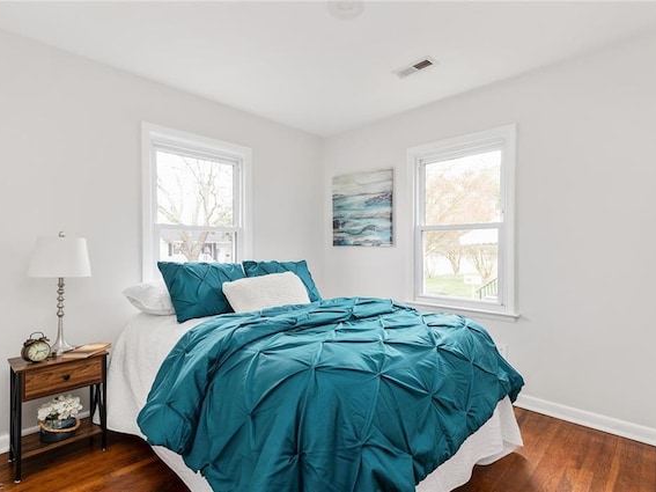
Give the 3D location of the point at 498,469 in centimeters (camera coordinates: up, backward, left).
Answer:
(-118, -199, -90)

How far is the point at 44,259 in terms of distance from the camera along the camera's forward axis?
2.12 meters

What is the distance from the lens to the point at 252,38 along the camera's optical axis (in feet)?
7.63

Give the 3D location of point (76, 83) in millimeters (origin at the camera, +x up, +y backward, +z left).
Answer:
(1064, -2527, 1647)

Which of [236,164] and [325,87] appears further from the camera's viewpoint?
[236,164]

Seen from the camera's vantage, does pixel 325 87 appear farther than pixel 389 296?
No

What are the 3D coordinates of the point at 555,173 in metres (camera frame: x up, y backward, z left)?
(0.51, -2.65, -1.60)

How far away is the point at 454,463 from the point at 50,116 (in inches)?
118

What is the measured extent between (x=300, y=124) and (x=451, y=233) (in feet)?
6.07

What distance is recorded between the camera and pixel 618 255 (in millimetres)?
2386

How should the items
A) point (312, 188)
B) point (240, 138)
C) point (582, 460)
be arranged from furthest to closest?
1. point (312, 188)
2. point (240, 138)
3. point (582, 460)

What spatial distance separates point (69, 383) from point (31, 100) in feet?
5.59

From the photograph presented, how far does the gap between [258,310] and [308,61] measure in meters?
1.70

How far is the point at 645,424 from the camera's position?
229 centimetres

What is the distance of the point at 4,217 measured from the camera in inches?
88.1

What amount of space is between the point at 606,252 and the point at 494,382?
4.26 feet

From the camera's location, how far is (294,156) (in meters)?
4.00

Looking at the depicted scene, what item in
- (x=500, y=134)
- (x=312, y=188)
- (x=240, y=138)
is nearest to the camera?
(x=500, y=134)

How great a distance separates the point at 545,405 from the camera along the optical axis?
2.69m

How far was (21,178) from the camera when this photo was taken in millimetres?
2299

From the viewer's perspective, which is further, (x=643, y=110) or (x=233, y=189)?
(x=233, y=189)

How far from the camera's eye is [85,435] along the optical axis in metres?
2.19

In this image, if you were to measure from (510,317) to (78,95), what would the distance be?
3.41 metres
